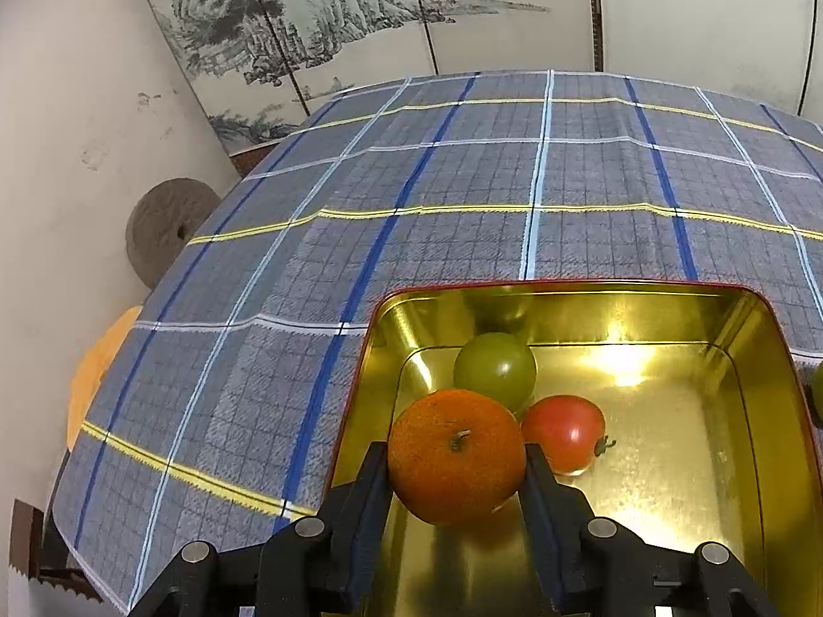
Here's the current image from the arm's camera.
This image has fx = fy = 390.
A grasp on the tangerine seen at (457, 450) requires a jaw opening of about 3.6 cm.
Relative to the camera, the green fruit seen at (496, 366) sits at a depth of 15.6 cm.
